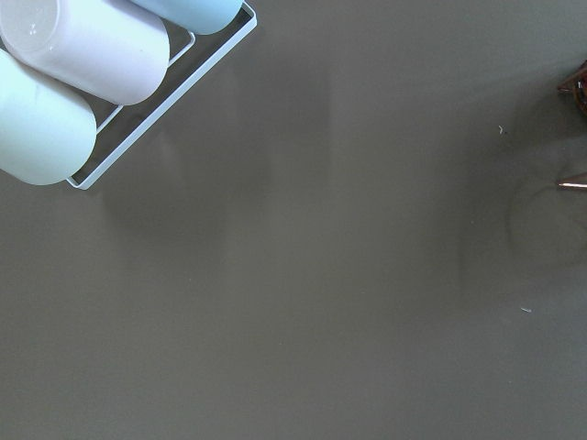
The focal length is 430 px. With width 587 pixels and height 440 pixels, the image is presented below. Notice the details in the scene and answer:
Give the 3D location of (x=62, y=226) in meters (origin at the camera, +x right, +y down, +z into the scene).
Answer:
(-0.209, 0.004, 0.386)

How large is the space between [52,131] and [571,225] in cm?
42.2

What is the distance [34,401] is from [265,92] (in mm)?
345

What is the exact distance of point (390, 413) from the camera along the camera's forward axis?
372mm

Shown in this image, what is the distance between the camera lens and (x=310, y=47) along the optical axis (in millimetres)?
394

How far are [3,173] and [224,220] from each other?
0.684 feet

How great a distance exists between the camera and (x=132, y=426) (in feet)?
1.225

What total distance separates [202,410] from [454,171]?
12.14 inches

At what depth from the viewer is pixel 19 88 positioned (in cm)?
24.5

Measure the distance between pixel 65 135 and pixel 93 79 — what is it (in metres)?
0.041

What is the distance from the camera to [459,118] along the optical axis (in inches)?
15.27

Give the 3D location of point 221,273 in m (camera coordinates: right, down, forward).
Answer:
(-0.065, 0.046, 0.381)

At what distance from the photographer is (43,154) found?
0.276 m

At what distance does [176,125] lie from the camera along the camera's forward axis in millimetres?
390

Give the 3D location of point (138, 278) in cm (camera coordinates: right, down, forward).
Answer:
(-13.9, 5.0, 38.2)

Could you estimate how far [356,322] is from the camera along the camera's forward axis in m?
0.377

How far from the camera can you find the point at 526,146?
1.265 feet

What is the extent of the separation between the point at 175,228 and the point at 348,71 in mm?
214
